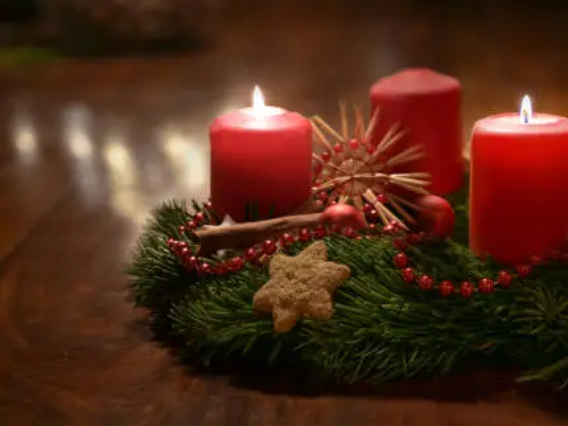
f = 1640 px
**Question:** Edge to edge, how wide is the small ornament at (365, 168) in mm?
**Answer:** 88 mm

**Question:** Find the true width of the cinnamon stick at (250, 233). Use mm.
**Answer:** 14 mm

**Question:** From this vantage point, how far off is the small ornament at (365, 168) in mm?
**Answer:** 1088 mm

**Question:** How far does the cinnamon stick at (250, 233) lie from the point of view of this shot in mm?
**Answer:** 1004 mm

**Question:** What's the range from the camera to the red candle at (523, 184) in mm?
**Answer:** 978 mm

